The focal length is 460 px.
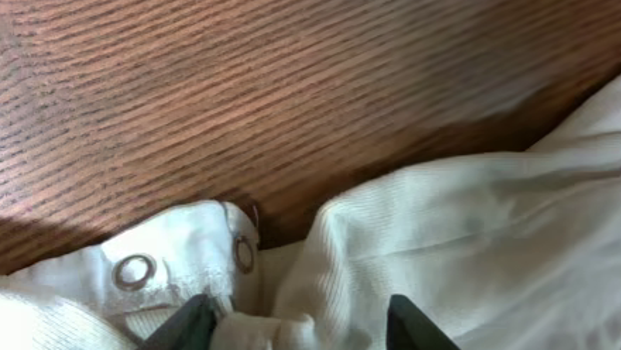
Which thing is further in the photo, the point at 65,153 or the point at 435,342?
the point at 65,153

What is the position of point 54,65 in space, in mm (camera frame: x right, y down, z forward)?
(-58, -25, 102)

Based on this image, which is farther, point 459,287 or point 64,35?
point 459,287

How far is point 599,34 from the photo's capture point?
0.142 metres

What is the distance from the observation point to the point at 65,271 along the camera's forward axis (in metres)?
0.111

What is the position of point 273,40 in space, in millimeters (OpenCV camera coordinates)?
(-9, -34, 114)

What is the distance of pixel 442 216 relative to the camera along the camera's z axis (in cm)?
13.5

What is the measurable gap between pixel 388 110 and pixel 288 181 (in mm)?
34

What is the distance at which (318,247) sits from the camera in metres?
0.124

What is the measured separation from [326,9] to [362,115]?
30mm

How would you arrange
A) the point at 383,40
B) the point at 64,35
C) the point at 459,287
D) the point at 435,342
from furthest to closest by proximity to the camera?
1. the point at 459,287
2. the point at 383,40
3. the point at 64,35
4. the point at 435,342

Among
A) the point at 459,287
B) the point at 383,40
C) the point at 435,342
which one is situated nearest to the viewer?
the point at 435,342

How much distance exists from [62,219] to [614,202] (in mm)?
165

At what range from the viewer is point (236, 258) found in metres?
0.119

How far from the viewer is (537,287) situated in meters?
0.153

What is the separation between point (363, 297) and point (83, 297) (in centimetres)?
7.4

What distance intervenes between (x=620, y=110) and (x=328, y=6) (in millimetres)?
100

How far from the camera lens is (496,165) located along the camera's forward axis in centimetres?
13.4

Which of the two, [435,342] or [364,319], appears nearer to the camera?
[435,342]

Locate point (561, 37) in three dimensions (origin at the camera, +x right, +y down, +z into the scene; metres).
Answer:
(0.077, -0.042, 0.138)

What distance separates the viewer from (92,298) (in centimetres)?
11.3

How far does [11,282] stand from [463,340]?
131mm

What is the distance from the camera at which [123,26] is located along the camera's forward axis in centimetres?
10.4
